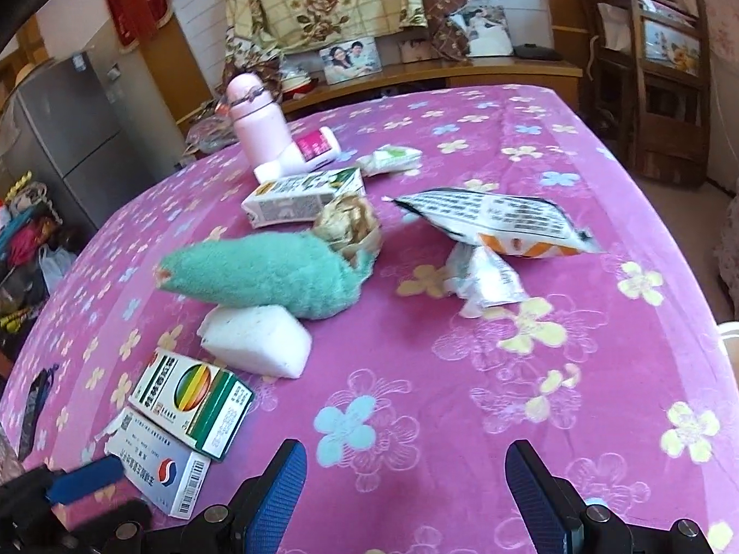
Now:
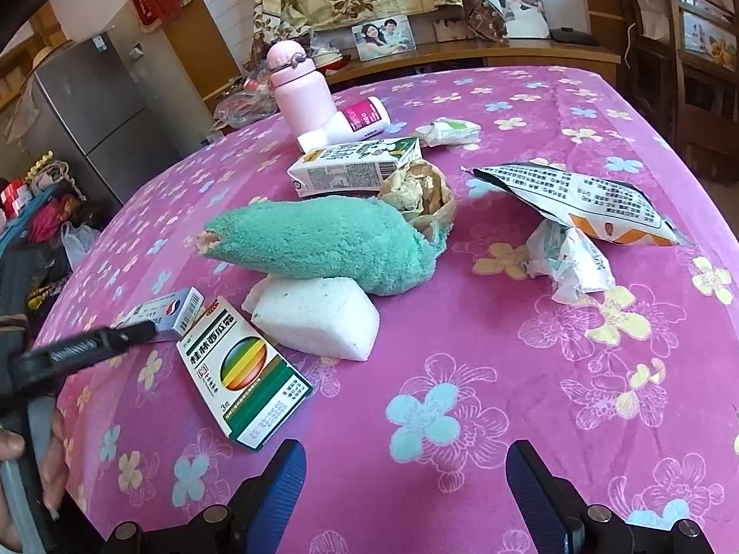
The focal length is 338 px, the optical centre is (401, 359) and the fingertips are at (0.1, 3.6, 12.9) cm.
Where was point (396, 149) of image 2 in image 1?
[336, 181]
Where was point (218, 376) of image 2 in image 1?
[173, 401]
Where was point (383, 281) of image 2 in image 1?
[311, 307]
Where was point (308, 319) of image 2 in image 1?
[245, 343]
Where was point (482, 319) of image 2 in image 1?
[401, 336]
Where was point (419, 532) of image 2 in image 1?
[342, 529]
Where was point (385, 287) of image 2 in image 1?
[314, 312]
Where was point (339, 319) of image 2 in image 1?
[269, 342]
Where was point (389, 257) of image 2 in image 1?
[314, 285]
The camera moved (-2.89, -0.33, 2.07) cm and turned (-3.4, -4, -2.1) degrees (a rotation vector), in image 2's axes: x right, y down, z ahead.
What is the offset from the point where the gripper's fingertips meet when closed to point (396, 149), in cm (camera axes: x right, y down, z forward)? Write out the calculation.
Match in image 1: (336, 181)
Lens distortion: too large to triangulate
Depth by eye ≈ 23.8 cm
Right of the camera ≈ -0.4 cm
Down from the camera ≈ -17.2 cm
From the fingertips = (right, down, depth) - fingertips = (-0.4, -17.2, 23.8) - (0.1, 3.6, 12.9) = (-0.5, -20.8, 10.9) cm
Between the fingers? no
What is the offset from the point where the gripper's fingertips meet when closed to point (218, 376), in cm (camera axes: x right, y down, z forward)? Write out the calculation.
Match in image 1: (173, 401)
Lens distortion: too large to triangulate
Depth by eye ≈ 17.1 cm
Right of the camera ≈ -10.3 cm
Down from the camera ≈ 0.9 cm
From the fingertips = (right, down, depth) - fingertips = (-10.3, 0.9, 17.1) - (0.1, 3.6, 12.9) = (-10.4, -2.7, 4.2) cm
Between the fingers? no
